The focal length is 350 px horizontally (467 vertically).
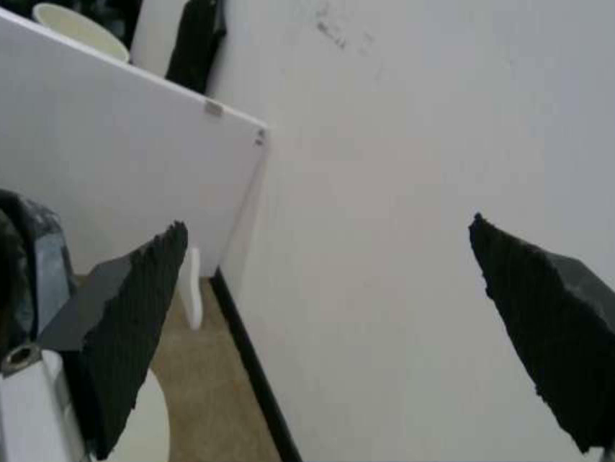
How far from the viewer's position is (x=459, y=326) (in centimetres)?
57.9

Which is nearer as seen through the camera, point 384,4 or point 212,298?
point 384,4

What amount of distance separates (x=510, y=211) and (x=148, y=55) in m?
1.68

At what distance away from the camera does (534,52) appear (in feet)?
1.72

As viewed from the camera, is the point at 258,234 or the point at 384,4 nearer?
the point at 384,4

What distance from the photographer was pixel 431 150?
627 mm

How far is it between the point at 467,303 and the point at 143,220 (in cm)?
72.3

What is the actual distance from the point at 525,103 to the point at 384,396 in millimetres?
441

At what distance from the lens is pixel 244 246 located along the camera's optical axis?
3.320ft

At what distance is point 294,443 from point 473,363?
452 millimetres

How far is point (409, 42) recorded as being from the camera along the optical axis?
669mm

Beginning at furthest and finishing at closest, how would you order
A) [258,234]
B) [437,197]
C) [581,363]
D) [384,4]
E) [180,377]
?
[258,234], [180,377], [384,4], [437,197], [581,363]

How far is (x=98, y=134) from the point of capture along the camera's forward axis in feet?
2.30

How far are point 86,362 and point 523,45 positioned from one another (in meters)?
0.64

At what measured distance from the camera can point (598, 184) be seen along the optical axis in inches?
18.31

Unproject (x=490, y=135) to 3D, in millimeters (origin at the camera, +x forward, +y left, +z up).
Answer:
(561, -290, 113)

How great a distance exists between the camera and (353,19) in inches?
30.24

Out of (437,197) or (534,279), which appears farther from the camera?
(437,197)

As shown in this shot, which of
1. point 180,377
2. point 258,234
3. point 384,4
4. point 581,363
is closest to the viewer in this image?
point 581,363

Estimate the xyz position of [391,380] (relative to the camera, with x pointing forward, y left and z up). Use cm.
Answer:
(66.1, -15.7, -21.0)

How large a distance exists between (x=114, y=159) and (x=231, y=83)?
0.46 metres

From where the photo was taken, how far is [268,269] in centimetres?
92.8

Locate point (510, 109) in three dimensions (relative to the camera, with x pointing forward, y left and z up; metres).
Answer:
(0.543, -0.310, 0.139)
